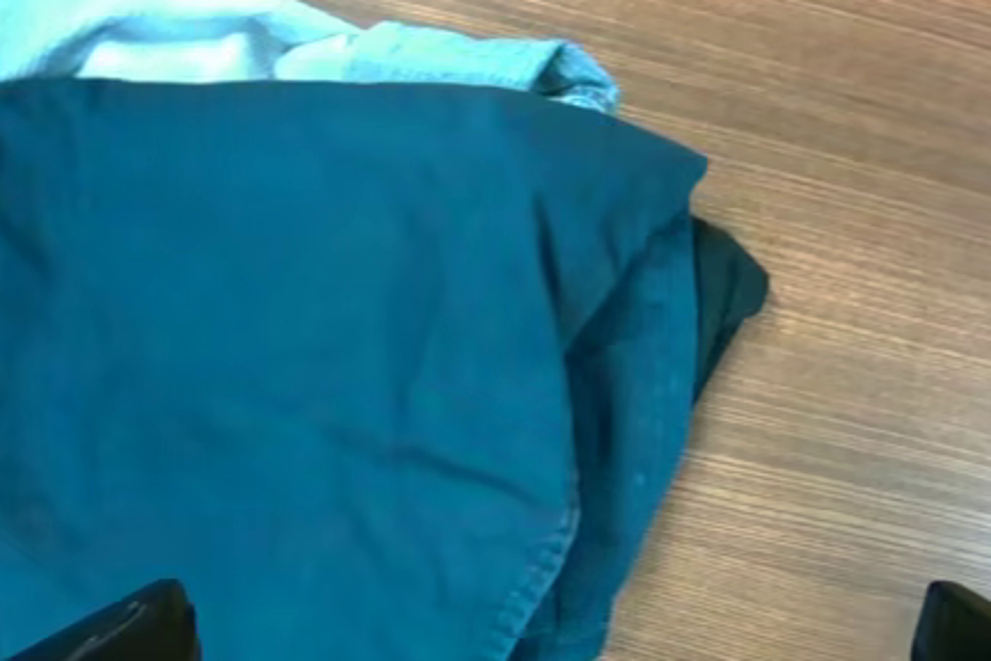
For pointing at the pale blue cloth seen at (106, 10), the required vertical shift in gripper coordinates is up.
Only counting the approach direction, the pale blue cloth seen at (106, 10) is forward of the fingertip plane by 211 mm.
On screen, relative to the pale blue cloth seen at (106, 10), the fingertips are lower.
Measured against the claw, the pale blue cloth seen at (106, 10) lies left.
